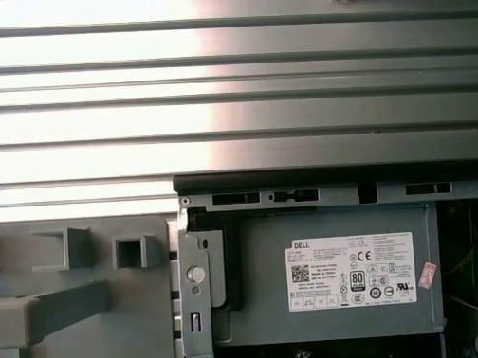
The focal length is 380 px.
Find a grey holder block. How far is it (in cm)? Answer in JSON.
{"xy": [22, 321], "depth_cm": 23.2}
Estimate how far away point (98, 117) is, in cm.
38.3
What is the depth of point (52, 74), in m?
0.38
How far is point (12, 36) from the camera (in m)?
0.38
